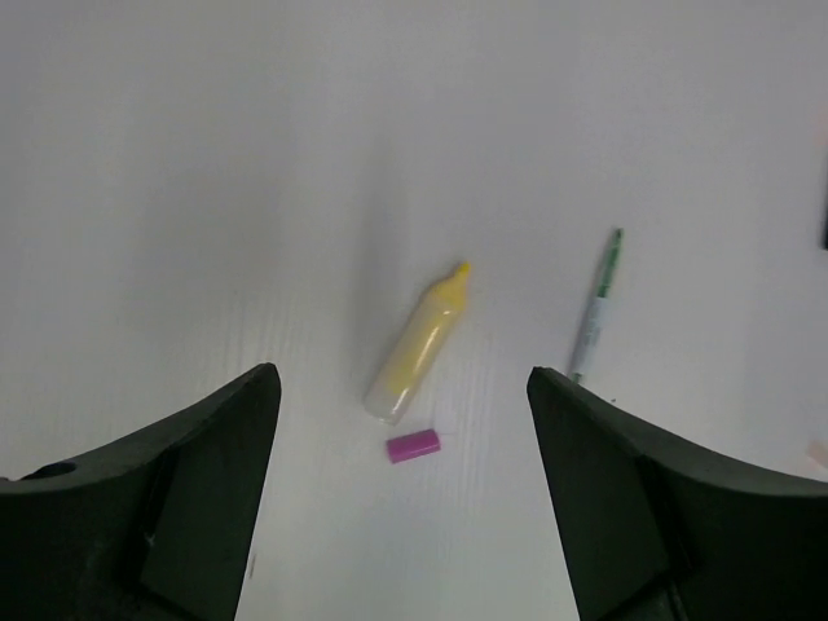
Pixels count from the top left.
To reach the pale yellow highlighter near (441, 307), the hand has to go right.
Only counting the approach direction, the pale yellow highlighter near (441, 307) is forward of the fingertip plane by 111 mm.
